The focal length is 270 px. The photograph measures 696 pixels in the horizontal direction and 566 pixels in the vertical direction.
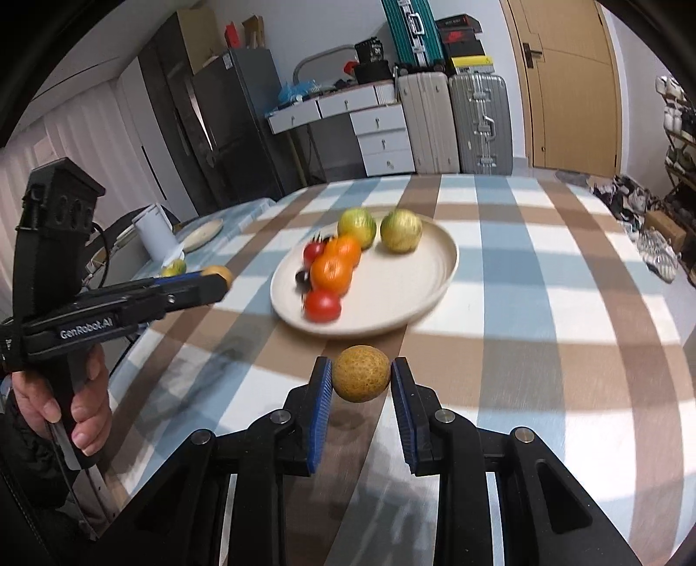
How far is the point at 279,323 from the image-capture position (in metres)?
0.27

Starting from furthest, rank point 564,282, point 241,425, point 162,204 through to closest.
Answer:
1. point 162,204
2. point 564,282
3. point 241,425

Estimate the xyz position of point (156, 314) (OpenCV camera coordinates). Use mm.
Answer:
(-112, 7, 116)

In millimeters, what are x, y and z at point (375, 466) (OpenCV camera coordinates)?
(10, 105, 147)

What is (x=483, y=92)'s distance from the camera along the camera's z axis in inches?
41.69

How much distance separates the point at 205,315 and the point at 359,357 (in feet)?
0.95

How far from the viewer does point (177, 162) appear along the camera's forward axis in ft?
6.88

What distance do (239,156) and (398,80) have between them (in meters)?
1.41

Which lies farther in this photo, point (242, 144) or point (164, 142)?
point (164, 142)

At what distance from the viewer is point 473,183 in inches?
16.86

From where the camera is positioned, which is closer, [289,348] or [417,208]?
[289,348]

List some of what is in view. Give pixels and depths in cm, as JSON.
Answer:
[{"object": "small plate", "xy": [202, 233], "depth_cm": 85.3}, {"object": "green fruit", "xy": [174, 267], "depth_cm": 64.9}, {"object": "white cup", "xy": [152, 235], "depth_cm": 84.2}]

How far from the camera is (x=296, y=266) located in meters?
0.32

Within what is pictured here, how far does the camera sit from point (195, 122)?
172.5 cm

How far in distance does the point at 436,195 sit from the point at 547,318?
0.30 m

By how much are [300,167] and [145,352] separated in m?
2.12

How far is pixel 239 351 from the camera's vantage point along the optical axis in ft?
0.83

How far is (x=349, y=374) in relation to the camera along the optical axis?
115mm
